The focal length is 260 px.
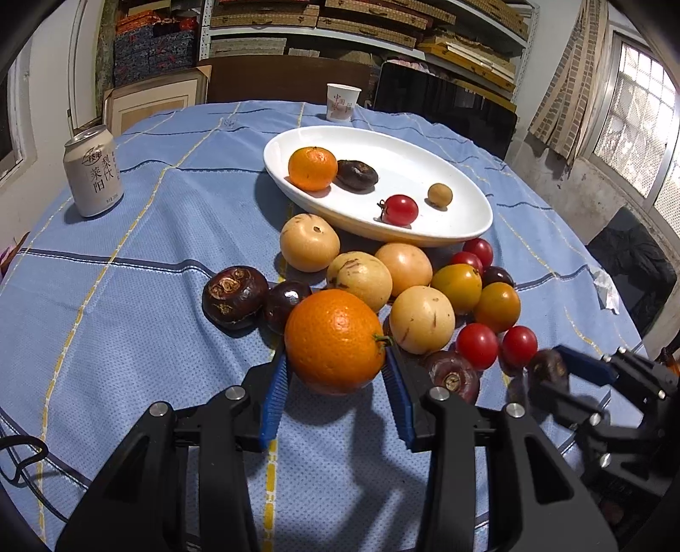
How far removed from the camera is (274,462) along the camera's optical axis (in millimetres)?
98

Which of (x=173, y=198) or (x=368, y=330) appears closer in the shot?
(x=368, y=330)

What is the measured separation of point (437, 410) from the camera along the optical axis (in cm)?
7.1

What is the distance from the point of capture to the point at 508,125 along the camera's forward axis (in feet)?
4.00

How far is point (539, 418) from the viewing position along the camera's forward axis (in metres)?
0.10

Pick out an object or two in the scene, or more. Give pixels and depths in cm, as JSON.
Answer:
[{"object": "large orange", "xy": [335, 341], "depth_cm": 9.4}, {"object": "blue tablecloth", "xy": [169, 212], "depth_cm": 19.8}]

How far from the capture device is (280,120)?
44.2 cm

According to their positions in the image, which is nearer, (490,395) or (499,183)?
(490,395)

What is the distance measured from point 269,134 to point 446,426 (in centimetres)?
44.1

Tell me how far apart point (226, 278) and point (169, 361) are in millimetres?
60

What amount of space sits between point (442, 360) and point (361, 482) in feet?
0.26

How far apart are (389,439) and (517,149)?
1.98 metres

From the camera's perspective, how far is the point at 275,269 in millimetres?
182

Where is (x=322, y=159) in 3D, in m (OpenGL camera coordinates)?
(-0.012, 0.109, -0.219)

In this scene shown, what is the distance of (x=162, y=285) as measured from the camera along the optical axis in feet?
0.50

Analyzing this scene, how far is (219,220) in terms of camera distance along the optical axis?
202mm

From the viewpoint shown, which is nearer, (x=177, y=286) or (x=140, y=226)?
(x=177, y=286)

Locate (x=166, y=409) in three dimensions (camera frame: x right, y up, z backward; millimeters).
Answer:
(-54, -42, -63)
